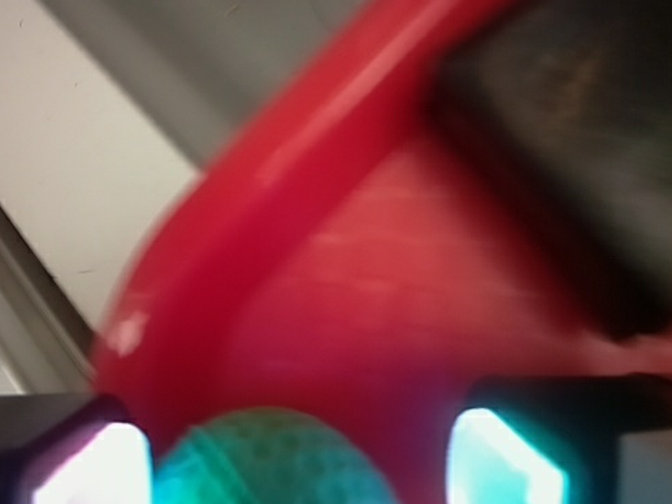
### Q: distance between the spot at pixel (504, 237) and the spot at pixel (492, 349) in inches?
0.8 inches

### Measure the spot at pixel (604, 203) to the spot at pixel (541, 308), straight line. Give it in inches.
0.9 inches

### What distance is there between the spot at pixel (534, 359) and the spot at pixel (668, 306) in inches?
1.0 inches

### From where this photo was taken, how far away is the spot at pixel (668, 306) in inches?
2.7 inches

